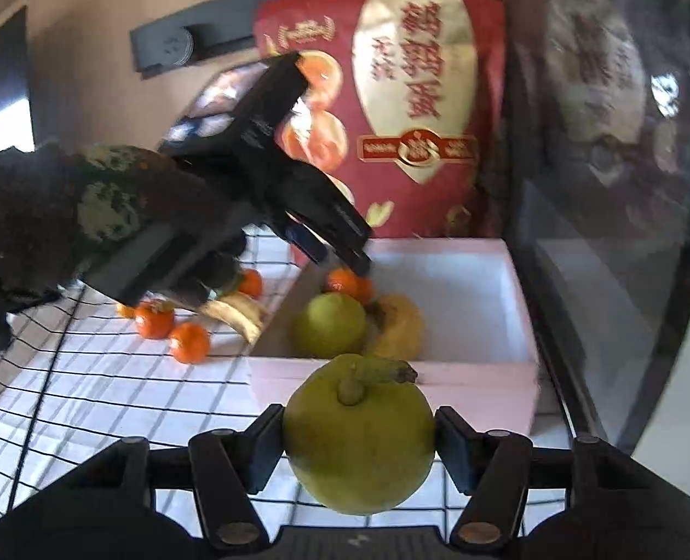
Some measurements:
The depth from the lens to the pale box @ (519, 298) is 11.9 inches.
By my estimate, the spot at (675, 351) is 4.6 inches from the camera.
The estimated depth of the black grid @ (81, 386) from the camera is 14.5 inches.
